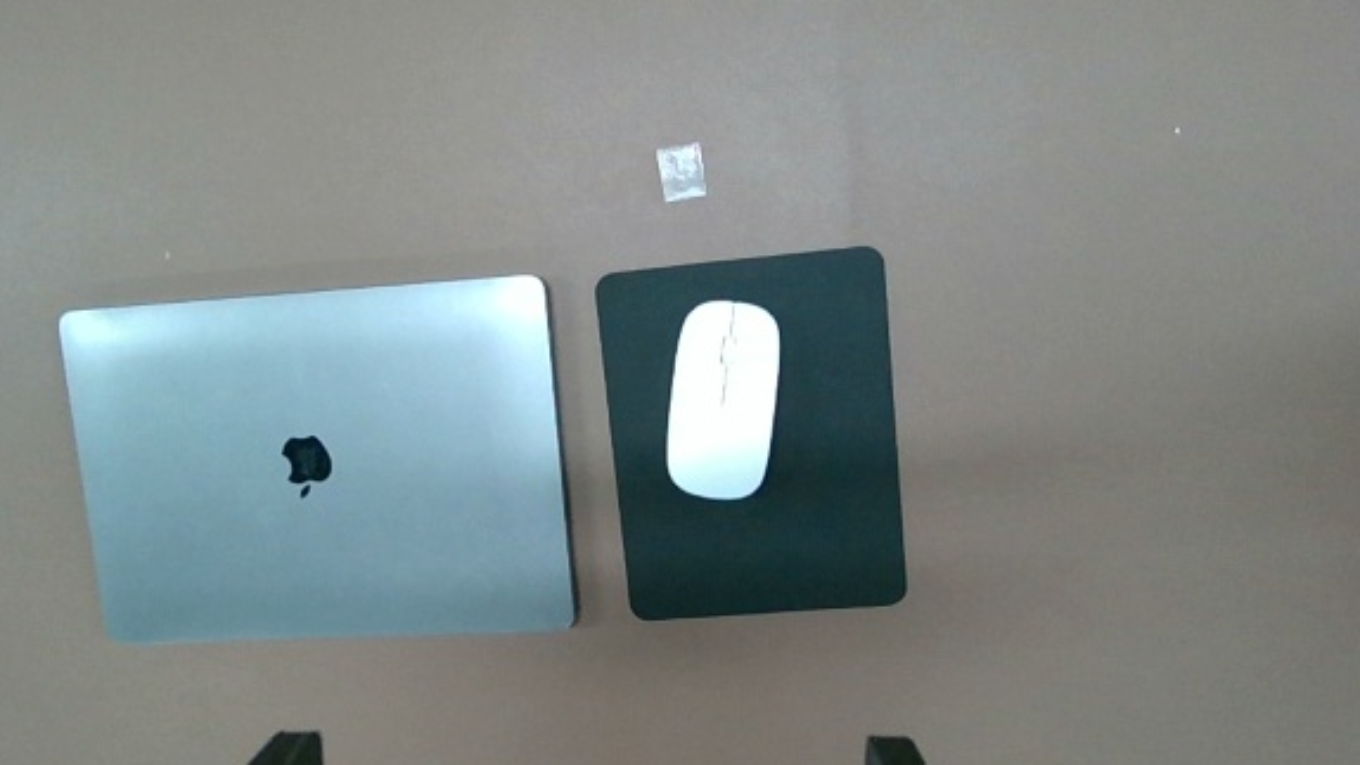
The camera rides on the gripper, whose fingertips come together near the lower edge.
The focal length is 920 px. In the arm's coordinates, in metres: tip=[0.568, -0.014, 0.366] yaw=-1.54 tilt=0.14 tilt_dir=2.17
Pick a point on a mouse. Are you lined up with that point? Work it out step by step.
Mouse: pixel (723, 401)
Going straight down, the gripper lands at: (710, 420)
Offset right in the picture ≈ 0.007 m
Offset up in the picture ≈ 0.010 m
Picture right, in the arm's axes = (cos(yaw), sin(yaw)) = (cos(-1.54), sin(-1.54)) = (0.031, -1.000)
Picture up, in the arm's axes = (-sin(yaw), cos(yaw)) = (1.000, 0.031)
Move = offset right * picture right + offset up * picture up = 0.007 * (0.031, -1.000) + 0.010 * (1.000, 0.031) = (0.010, -0.007) m
Target = tip + move = (0.568, -0.014) + (0.010, -0.007) = (0.578, -0.021) m
Distance to move = sqrt(0.010^2 + (-0.007)^2) = 0.012 m
Lined up (within 0.02 m)? 0.012 < 0.02, so yes
